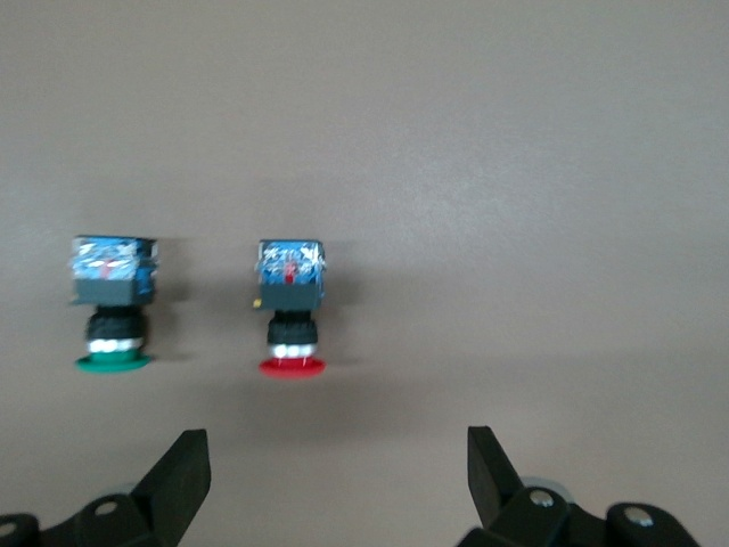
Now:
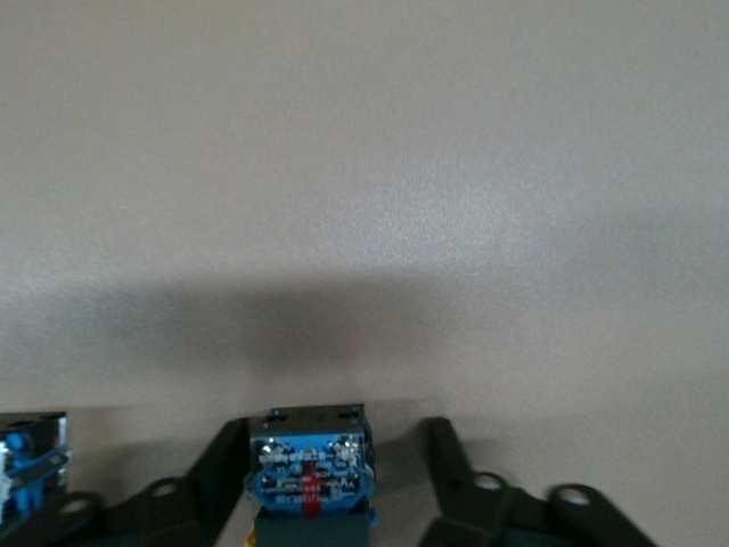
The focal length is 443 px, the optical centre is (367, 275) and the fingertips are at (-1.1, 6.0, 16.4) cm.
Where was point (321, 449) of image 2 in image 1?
[296, 250]
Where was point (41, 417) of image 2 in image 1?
[144, 239]
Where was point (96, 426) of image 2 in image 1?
[173, 248]
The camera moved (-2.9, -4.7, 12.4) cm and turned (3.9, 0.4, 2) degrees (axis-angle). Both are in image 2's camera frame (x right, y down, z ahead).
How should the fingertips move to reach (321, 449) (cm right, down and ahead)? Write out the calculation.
In image 1: (296, 250)
Lens distortion: small
With the camera's turn undone = (296, 250) rotated by (-3.9, -0.4, -2) degrees = (293, 283)
Parallax in y = 283 − 449 = -166 px
Pixels from centre = 283 − 275 = 8 px
Depth = (focal length × move down − pixels from centre × move ahead) / parallax = (443 × (-4.7) − 8 × 12.4) / (-166) = (-2082.1 − 99.2) / (-166) = -2181.3 / (-166) = 13.1 cm
Right of the camera = (x − centre x) × depth / focal length = (321 − 367) × 13.1 / 443 = -1.4 cm
Down from the camera = (y − centre y) × depth / focal length = (449 − 275) × 13.1 / 443 = 5.1 cm
From the fingertips = (right, down, depth) − fingertips = (-1.4, 5.1, 13.1) − (-1.1, 6.0, 16.4) = (-0.3, -0.9, -3.3) cm
Is that point where the fingertips would close? maybe
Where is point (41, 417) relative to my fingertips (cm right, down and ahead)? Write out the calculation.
In image 1: (144, 239)
Lens distortion: small
With the camera's turn undone = (144, 239) rotated by (-3.9, -0.4, -2) degrees = (140, 277)
Parallax in y = 277 − 417 = -140 px
Pixels from centre = 277 − 275 = 2 px
Depth = (focal length × move down − pixels from centre × move ahead) / parallax = (443 × (-4.7) − 2 × 12.4) / (-140) = (-2082.1 − 24.8) / (-140) = -2106.9 / (-140) = 15.0 cm
Right of the camera ≈ -11.2 cm
Down from the camera ≈ 4.9 cm
From the fingertips = (right, down, depth) − fingertips = (-11.2, 4.9, 15.0) − (-1.1, 6.0, 16.4) = (-10.1, -1.1, -1.4) cm
Is that point where the fingertips would close? no
